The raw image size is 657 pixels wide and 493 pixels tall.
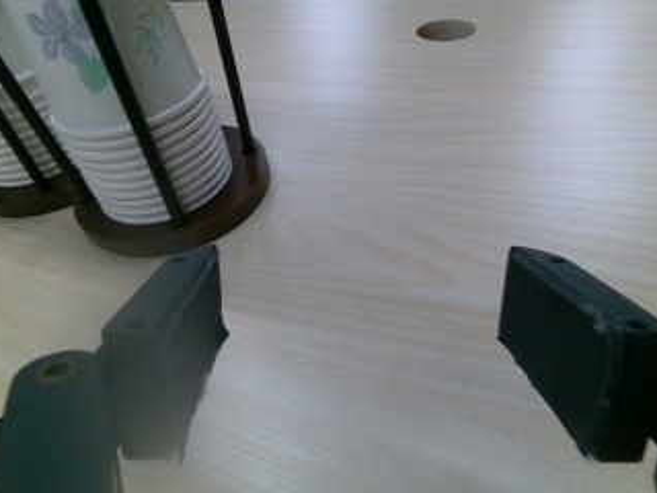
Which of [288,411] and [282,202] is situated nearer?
[288,411]

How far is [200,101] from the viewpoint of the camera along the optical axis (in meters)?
0.203

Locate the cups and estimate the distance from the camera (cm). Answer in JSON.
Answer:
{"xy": [81, 62], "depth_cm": 16.5}

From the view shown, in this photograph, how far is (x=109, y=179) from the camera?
199mm

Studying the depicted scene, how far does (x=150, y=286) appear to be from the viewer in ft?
0.266

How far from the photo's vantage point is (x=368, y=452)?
143mm

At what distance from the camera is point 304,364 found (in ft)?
0.551

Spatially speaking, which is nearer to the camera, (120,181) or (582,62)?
(120,181)

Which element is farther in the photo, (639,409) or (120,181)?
(120,181)

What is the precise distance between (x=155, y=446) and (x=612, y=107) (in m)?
0.301

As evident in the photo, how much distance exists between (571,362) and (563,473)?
0.265 feet

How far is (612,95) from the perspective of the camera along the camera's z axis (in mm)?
277

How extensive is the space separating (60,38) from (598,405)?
0.637 ft

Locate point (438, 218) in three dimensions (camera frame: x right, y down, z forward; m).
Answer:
(0.053, -0.013, 0.215)

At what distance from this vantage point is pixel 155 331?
0.067 meters

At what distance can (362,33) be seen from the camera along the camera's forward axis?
15.61 inches

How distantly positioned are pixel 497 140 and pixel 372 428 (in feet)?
0.594

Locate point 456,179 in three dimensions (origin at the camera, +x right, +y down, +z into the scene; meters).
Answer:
(0.067, -0.035, 0.235)
